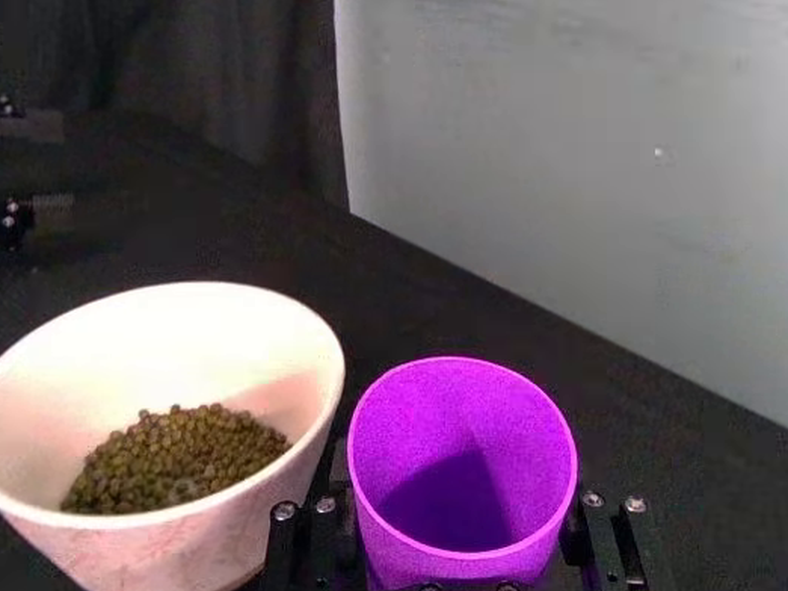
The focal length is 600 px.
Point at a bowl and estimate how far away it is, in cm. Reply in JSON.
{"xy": [187, 343], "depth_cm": 28.5}
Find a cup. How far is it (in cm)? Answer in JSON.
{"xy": [462, 457], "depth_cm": 16.5}
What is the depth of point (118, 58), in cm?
79.9
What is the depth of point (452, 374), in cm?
15.8
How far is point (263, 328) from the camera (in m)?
0.282
